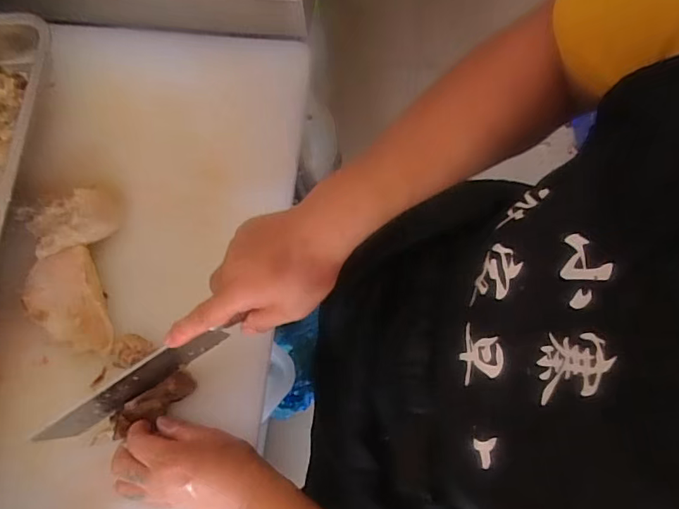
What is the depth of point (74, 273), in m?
0.51
